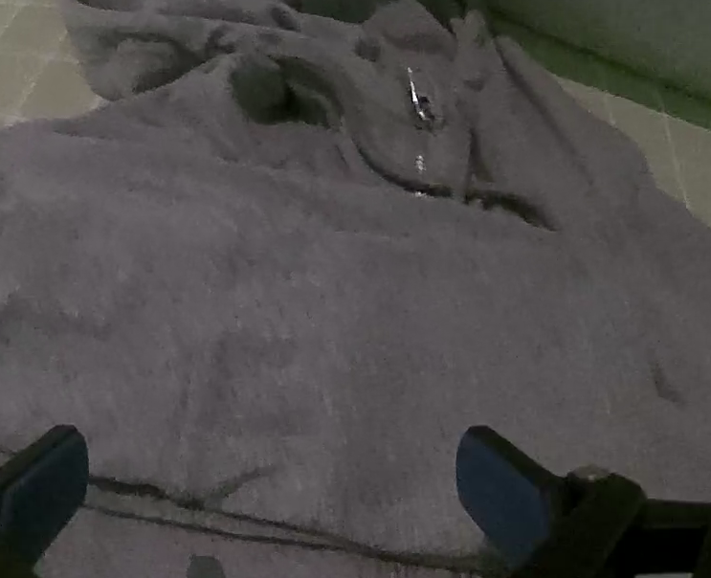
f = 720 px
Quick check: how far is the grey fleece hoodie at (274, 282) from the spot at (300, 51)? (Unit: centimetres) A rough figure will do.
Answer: Approx. 11 cm.
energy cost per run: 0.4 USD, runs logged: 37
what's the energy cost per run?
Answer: 0.4 USD
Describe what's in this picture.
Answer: A grey fleecy garment with a metal zip lies spread out and partly bunched up on a surface, with two dark blue gripper jaws open at the bottom of the view.
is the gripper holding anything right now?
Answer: No, the jaws are open with nothing gripped between them.
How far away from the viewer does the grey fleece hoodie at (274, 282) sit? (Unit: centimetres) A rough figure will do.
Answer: Approx. 26 cm.
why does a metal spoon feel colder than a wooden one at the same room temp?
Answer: Metal conducts heat away from your hand faster than wood does.
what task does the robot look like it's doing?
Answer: Probably handling or folding a garment
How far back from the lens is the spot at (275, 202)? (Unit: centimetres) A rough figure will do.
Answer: Approx. 28 cm.
